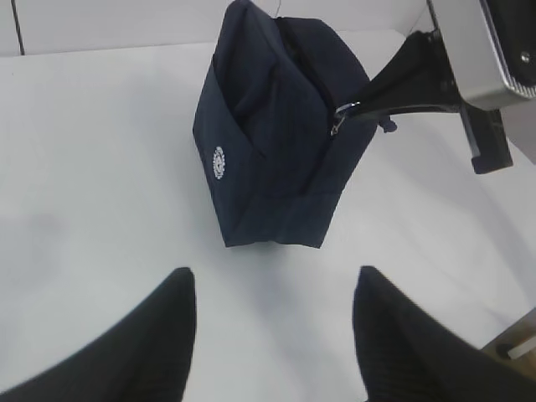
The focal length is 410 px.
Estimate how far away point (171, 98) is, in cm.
58.7
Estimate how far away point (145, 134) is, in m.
0.53
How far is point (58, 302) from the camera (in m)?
0.39
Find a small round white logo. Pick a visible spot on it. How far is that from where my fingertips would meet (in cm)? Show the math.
Where the fingertips would meet: pixel (275, 295), depth ~ 12.0 cm
Small round white logo: pixel (219, 162), depth ~ 42.4 cm
Forward = object depth - fingertip depth = 42.4 - 12.0 = 30.4 cm
Right of the fingertips ~ -5.2 cm
Down from the fingertips ~ -5.8 cm
Total distance = sqrt(forward**2 + right**2 + down**2) = sqrt(30.4**2 + (-5.2)**2 + (-5.8)**2) = 31.4 cm
